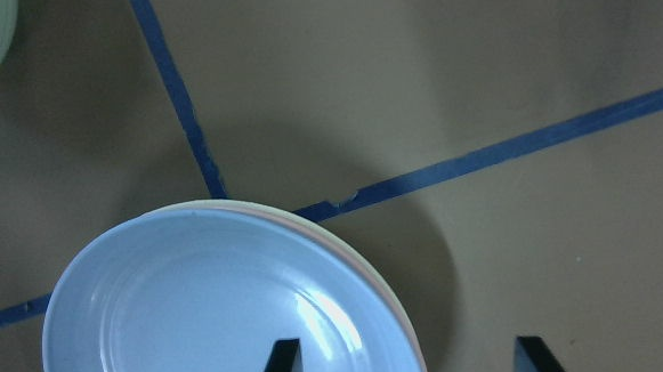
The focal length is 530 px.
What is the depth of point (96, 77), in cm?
27.6
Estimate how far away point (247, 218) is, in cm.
24.0
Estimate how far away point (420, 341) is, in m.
0.289
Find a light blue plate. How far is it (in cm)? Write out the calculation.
Position in the image: (171, 309)
Edges: (45, 325), (410, 325)
Size in the image = 410 − 45 = 365 px
Physical size ≈ 18.6 cm
Distance = focal length × physical size ÷ size in the image = 530 × 18.6 ÷ 365 = 27.0 cm
